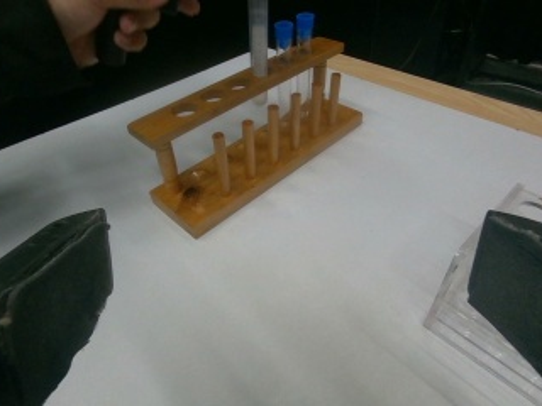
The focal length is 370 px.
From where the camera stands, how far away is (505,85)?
5.838ft

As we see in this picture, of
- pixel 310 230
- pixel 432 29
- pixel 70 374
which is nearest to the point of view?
pixel 70 374

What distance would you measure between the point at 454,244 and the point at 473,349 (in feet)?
0.283

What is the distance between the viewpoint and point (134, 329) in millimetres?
243

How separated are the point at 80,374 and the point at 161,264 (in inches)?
3.62

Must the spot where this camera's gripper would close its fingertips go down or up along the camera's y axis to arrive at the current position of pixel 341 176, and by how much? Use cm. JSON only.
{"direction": "up", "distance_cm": 3.4}

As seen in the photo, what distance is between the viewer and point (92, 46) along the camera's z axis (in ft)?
0.907

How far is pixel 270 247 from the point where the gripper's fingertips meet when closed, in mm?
183

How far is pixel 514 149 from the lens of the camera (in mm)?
377

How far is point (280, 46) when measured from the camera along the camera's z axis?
13.30 inches

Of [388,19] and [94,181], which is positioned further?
[388,19]

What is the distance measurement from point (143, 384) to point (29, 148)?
0.340 metres

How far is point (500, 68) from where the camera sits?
190.7 cm

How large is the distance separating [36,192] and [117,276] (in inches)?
6.26

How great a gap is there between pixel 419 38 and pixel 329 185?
1351mm

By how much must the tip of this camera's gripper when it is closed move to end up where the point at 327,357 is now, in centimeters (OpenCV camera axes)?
(3.2, 8.7, 11.4)

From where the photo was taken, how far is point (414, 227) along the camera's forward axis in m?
0.305

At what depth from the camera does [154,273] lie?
27.8 cm

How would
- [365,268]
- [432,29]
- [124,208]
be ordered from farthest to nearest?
[432,29] → [124,208] → [365,268]

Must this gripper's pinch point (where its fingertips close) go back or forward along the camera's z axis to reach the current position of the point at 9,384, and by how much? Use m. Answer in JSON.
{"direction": "back", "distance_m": 0.059}

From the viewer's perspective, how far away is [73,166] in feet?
1.265

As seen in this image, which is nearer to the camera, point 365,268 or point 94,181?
point 365,268

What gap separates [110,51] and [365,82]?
1.116 ft

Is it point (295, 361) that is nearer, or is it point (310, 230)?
point (295, 361)

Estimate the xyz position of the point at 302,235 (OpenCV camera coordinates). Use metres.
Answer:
(0.025, 0.027, 0.302)

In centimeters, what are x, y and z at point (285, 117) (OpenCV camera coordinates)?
(1.5, -9.4, 40.7)

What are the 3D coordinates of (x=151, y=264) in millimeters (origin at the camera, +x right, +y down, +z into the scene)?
(-94, 49, 284)
